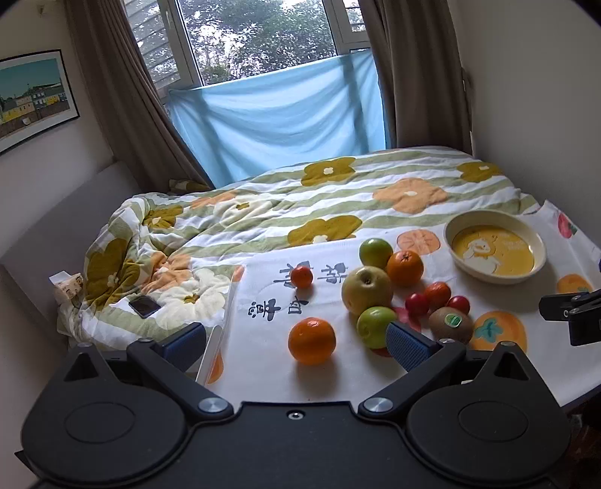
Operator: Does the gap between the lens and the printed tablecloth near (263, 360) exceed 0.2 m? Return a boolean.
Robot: True
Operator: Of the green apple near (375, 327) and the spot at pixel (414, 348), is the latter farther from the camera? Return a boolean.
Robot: False
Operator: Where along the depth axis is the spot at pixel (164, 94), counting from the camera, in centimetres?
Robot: ~142.6 cm.
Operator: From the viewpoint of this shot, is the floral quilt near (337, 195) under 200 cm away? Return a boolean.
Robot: True
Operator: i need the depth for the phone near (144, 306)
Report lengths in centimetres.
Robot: ~85.6 cm.
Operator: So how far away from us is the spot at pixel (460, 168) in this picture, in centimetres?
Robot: ~107.8 cm.
